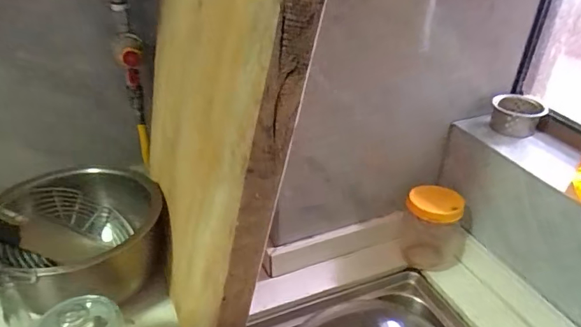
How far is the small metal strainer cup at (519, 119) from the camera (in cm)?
67.9
